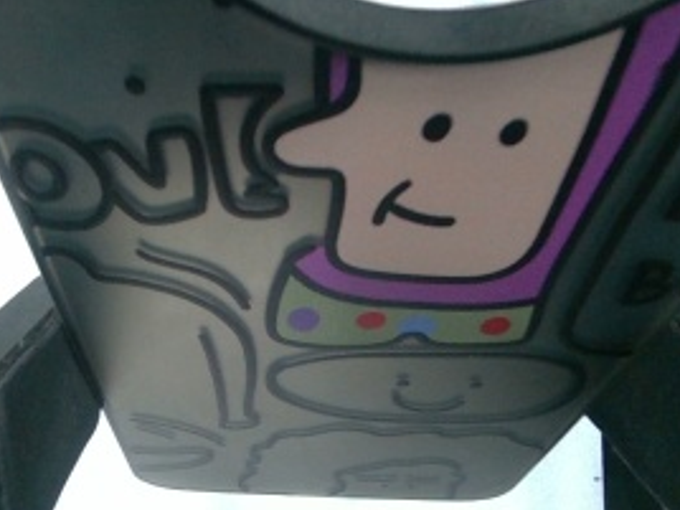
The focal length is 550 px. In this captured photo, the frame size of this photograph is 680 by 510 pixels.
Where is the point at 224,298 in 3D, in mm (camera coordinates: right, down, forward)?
(-13, 5, 59)

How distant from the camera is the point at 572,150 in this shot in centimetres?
4.7

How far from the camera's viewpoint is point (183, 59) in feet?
0.129

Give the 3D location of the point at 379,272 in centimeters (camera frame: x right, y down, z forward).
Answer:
(0.4, 0.2, 5.7)

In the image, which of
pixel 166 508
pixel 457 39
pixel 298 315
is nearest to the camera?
pixel 457 39

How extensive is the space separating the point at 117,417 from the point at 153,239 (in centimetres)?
4.3

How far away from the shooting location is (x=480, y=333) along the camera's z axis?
66mm

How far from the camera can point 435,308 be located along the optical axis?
6.2 cm

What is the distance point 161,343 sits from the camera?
66 mm

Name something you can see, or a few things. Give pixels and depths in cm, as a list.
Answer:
- case (336, 280): 5.8 cm

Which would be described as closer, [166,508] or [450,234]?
[450,234]

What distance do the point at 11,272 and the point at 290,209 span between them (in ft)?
0.480

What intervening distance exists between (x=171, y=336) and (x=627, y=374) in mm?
59

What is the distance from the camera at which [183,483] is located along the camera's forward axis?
0.102 m

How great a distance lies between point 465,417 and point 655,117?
5.1 centimetres

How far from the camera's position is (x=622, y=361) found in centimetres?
7.2

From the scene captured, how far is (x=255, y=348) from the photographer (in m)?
0.068

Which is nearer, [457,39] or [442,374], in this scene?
[457,39]
